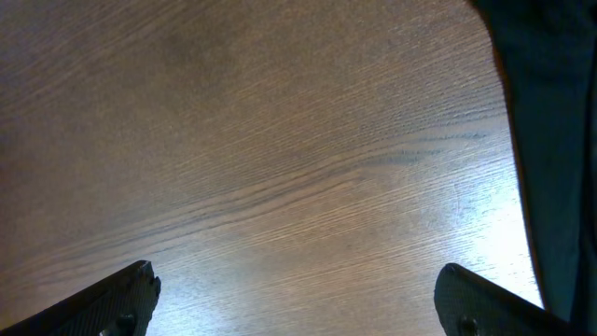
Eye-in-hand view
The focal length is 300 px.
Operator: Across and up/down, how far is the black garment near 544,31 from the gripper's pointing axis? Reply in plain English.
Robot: The alignment correction needed for the black garment near 544,31 in gripper coordinates is 16.2 centimeters to the right and 7.0 centimeters up.
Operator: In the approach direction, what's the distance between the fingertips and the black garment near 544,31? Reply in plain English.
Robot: The forward offset of the black garment near 544,31 from the gripper's fingertips along the approach axis is 14.5 centimeters.
